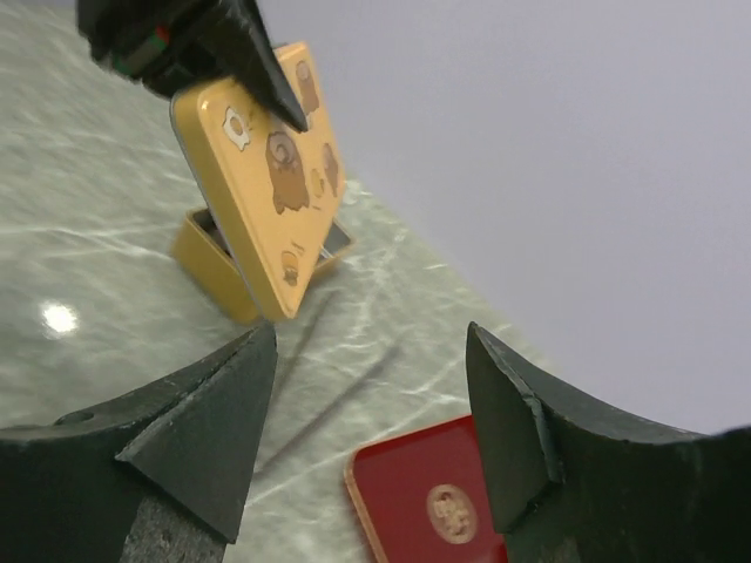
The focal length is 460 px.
Prompt: how far ahead along the gripper direction is the gold lid
Response: 113 mm

Prompt: The gripper needs to line up with the red tray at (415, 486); what side-to-side move does that take?
Response: Right 36 mm

Prompt: Looking at the gripper, is the gold lid off to its left or its right?
Response: Left

Prompt: Robot self-check: advance 67 mm in gripper direction; still short of the red tray? Return a boolean.
Response: False

